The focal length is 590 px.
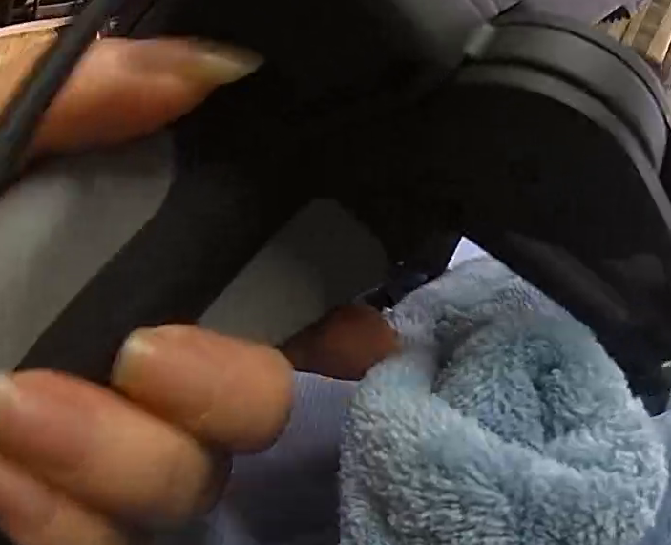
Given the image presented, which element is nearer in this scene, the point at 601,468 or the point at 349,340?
the point at 601,468

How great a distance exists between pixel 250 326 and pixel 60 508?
4.2 cm

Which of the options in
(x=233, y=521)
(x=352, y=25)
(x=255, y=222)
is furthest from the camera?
(x=233, y=521)

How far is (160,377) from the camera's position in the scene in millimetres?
83

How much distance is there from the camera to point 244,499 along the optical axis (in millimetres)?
163

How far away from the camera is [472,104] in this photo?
76mm

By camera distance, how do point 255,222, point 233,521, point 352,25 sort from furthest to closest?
point 233,521, point 255,222, point 352,25

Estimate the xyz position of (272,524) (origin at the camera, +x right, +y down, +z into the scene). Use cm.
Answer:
(-2.0, 7.1, 15.8)

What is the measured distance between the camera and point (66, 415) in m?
0.075

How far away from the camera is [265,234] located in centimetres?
9.6

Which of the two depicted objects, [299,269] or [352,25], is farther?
[299,269]

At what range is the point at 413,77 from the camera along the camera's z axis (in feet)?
0.244

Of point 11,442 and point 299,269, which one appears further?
point 299,269

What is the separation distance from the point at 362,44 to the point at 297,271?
0.041 meters

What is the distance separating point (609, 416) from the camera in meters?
0.079

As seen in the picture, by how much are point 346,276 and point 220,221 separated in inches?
0.98

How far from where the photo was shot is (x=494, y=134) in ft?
0.258

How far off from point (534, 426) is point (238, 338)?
0.048 metres

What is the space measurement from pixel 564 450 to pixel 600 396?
0.011 metres

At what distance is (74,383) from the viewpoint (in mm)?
79

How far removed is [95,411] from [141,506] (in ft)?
0.052

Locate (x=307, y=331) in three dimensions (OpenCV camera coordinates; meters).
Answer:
(-0.005, 0.011, 0.110)

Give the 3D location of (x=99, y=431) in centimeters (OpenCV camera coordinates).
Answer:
(-3.4, 2.0, 7.7)
